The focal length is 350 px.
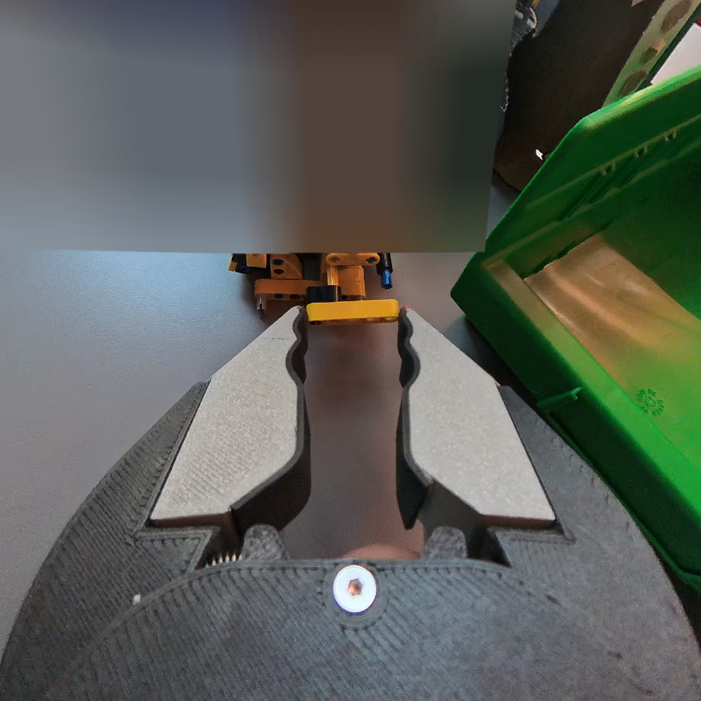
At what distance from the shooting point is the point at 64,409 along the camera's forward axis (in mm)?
147

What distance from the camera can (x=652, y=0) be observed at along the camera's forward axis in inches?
6.15

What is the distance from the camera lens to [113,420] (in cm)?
14.8

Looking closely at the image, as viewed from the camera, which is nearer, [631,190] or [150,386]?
[150,386]

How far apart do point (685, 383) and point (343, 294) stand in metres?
0.20

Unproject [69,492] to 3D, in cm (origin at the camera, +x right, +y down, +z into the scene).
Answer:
(-10.7, 5.4, 13.7)

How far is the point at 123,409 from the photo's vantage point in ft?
0.49

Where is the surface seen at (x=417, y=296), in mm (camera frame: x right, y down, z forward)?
(36, -30, 194)

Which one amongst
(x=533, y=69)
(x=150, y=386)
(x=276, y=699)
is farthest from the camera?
(x=533, y=69)

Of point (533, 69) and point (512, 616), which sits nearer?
point (512, 616)

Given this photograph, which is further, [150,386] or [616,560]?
[150,386]

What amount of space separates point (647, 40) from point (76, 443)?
0.928 ft

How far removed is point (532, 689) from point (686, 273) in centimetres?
28.5

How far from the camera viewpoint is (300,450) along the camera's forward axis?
0.07m

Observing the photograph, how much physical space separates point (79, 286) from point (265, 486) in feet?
0.52

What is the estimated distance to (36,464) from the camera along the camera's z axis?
13.9cm

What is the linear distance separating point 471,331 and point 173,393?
14.9cm

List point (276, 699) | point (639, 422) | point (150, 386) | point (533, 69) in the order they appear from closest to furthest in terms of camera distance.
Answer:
point (276, 699)
point (639, 422)
point (150, 386)
point (533, 69)

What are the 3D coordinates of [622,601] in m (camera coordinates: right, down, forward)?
(0.040, 0.037, 0.053)

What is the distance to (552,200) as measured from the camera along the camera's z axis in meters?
0.13

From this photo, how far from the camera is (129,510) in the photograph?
0.211 feet

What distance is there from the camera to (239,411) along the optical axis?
85mm

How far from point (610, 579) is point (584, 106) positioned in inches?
9.22
